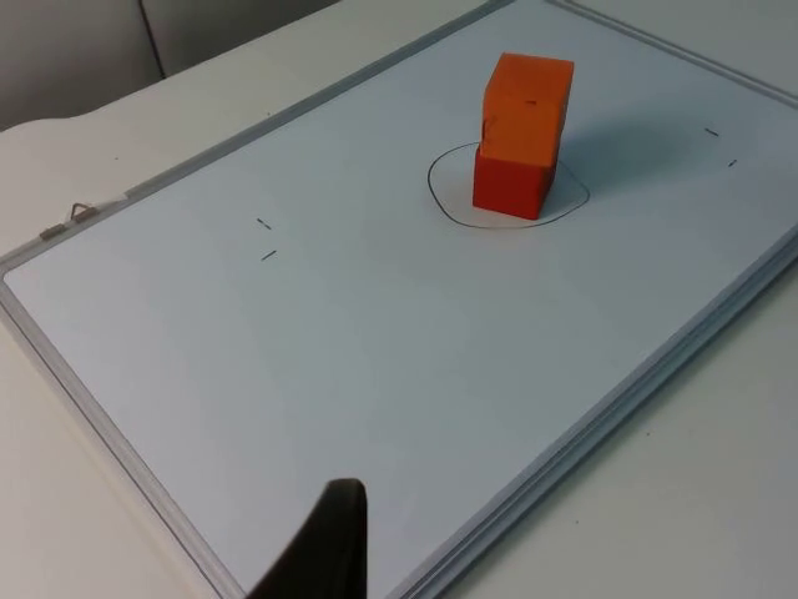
To be horizontally centred in the photo, the orange cube at column 525, row 106 would need to move left.
In this photo, the way the orange cube at column 525, row 106 must go, left or right, to reach the whiteboard at column 281, row 325 is left.
In image terms, the vertical direction the orange cube at column 525, row 106 must move to reach the whiteboard at column 281, row 325 is down.
